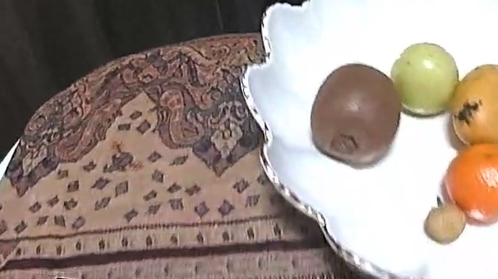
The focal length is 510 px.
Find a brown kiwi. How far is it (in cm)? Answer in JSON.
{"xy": [355, 114], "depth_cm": 29.4}
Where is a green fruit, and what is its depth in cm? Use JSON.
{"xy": [425, 79], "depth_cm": 32.1}
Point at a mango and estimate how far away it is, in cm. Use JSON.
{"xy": [488, 103], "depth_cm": 29.8}
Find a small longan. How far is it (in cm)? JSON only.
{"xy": [445, 222], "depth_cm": 27.9}
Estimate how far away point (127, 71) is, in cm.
40.0
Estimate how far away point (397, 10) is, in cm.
37.2
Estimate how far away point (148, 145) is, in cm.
35.3
